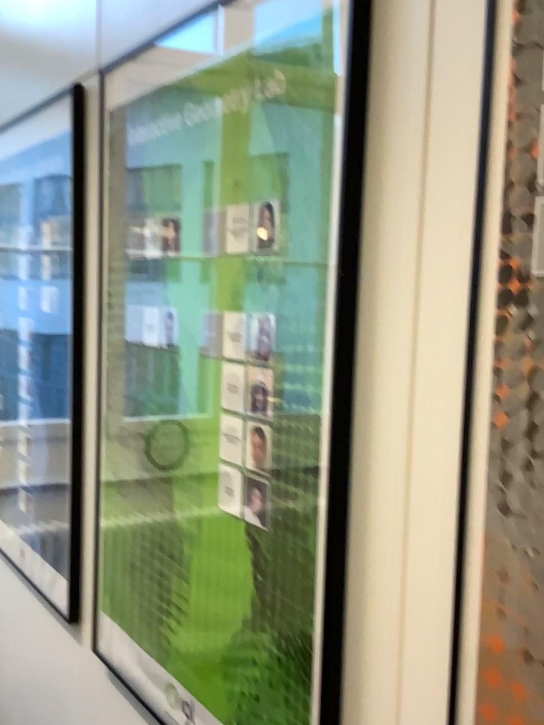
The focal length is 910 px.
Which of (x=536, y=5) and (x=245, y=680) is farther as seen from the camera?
(x=245, y=680)

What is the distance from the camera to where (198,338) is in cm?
154

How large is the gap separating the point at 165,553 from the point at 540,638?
902mm

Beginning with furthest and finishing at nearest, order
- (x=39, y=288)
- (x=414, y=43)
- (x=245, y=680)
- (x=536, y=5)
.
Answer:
(x=39, y=288)
(x=245, y=680)
(x=414, y=43)
(x=536, y=5)

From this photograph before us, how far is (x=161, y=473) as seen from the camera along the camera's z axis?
5.54 ft

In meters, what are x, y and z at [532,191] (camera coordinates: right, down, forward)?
(0.26, -0.17, 0.92)

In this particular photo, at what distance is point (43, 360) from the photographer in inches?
91.7

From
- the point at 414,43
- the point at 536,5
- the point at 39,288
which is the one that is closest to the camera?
the point at 536,5

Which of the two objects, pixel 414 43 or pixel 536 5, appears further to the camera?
pixel 414 43

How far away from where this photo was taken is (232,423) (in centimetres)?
143

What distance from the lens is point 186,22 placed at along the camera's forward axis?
1.62 m

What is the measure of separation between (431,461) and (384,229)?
300mm

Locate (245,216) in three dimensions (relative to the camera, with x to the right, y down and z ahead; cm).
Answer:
(-4, -23, 140)

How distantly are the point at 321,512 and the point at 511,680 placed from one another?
362mm

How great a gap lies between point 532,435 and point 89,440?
3.98 feet

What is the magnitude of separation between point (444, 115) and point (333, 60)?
0.21 meters

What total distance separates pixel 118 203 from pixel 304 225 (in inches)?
27.5

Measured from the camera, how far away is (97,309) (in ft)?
6.21

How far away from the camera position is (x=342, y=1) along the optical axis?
46.8 inches

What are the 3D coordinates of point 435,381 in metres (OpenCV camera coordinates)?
(0.19, 0.02, 1.07)

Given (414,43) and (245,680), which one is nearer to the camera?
(414,43)

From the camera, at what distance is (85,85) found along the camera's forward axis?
6.62ft

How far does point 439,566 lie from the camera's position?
1.07m
